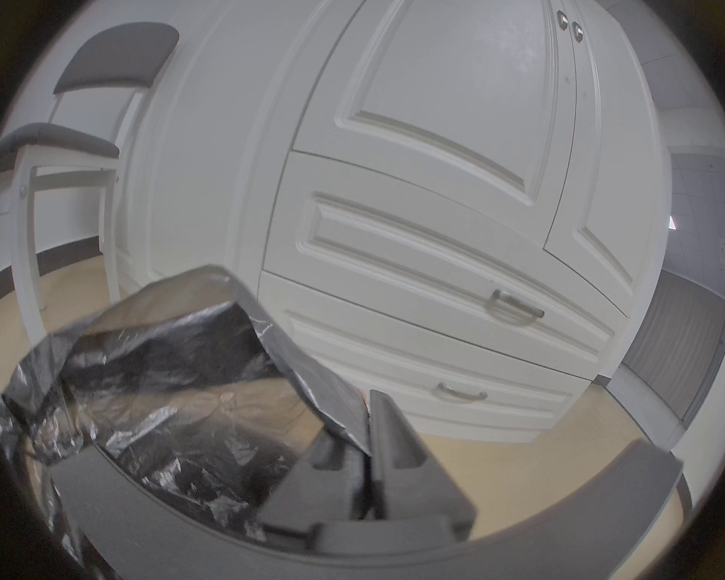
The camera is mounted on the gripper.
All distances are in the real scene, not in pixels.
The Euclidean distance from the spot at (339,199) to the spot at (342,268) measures 0.094 m.
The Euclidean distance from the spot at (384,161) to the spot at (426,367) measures 0.319 m.
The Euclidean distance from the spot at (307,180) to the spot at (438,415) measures 0.484 m.
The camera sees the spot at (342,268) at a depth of 0.277 m.
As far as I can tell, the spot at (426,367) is 0.313 m from the camera.
